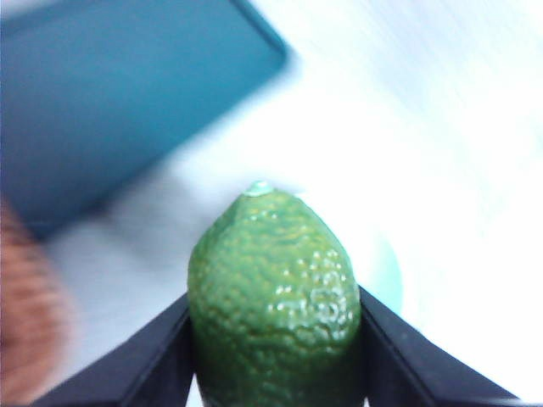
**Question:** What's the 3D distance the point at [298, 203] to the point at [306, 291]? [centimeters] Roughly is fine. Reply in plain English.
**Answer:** Straight line: 3 cm.

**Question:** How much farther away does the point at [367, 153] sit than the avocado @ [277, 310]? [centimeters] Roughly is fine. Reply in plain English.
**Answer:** Something like 27 cm.

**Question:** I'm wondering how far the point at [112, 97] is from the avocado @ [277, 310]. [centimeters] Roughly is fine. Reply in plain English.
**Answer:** Around 27 cm, point to point.

